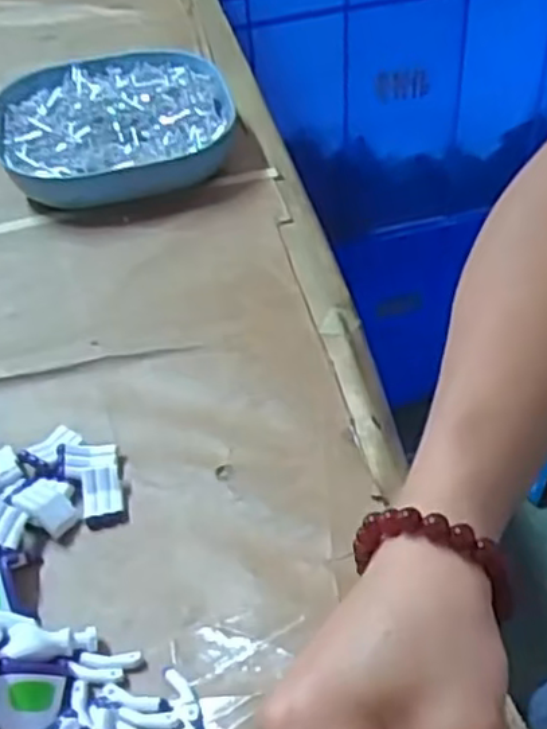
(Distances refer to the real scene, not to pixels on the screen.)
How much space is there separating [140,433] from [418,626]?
225 millimetres

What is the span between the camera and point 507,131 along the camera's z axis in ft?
3.856

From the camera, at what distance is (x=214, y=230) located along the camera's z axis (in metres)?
0.529

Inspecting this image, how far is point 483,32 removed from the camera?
1094mm

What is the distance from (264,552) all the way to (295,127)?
2.857 feet

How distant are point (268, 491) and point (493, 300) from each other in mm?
133

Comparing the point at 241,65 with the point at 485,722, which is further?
the point at 241,65

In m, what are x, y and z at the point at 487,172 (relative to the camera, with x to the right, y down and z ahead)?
(0.293, -0.256, 1.204)

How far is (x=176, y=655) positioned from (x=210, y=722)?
0.111 feet

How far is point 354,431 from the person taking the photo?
0.401 metres

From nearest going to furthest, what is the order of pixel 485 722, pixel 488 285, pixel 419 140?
pixel 485 722, pixel 488 285, pixel 419 140

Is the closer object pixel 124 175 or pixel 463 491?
pixel 463 491

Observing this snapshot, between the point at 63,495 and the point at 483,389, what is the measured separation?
0.655ft

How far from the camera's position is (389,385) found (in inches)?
56.88

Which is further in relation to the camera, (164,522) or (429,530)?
(164,522)

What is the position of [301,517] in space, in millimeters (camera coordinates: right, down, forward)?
(12, 65, 362)

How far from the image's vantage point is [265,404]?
1.368 ft

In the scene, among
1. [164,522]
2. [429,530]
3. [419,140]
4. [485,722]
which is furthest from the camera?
[419,140]

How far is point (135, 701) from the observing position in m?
0.310

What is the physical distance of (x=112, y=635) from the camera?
0.339 metres

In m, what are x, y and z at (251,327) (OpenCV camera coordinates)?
(-0.011, -0.018, 0.458)

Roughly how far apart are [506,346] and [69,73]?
0.467m

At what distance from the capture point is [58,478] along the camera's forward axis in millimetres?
395
